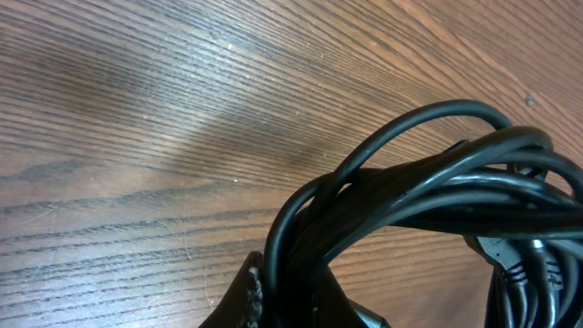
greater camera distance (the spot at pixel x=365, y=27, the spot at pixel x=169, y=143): the spot at pixel x=365, y=27
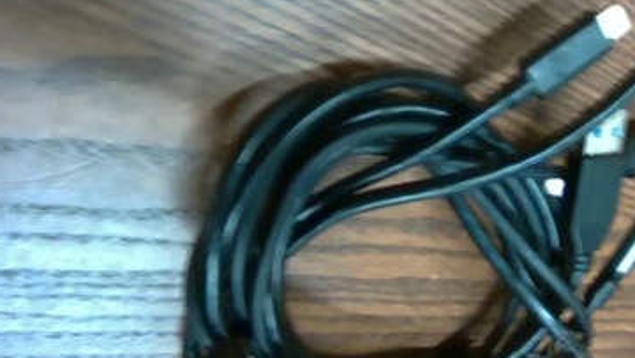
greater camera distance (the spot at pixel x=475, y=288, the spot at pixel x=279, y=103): the spot at pixel x=475, y=288
